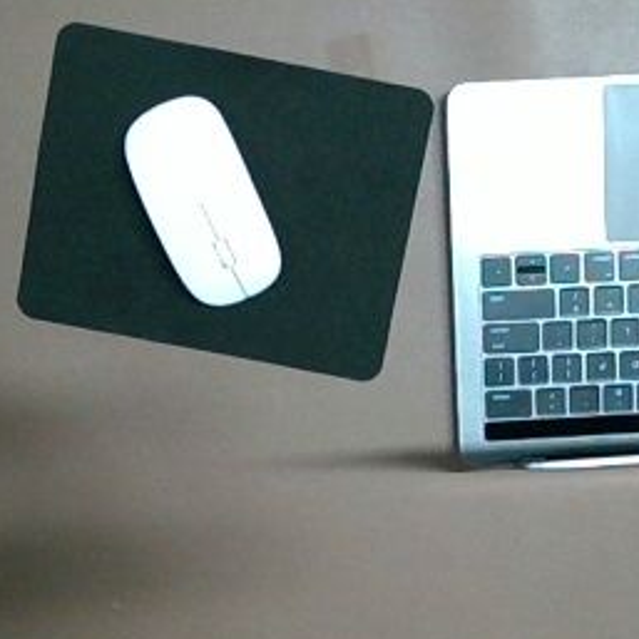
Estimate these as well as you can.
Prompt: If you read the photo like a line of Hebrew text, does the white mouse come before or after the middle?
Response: after

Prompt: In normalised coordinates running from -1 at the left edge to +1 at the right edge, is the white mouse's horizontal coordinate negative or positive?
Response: negative

